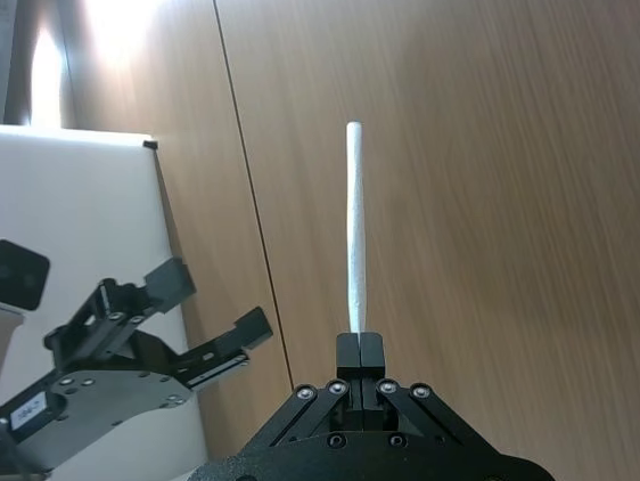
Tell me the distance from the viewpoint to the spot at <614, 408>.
285 mm

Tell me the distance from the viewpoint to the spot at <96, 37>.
1064 mm

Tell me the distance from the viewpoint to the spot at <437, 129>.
357 mm

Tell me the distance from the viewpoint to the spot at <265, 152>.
562 mm

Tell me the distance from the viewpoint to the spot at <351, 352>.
163 mm

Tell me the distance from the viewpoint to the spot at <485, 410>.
364 mm

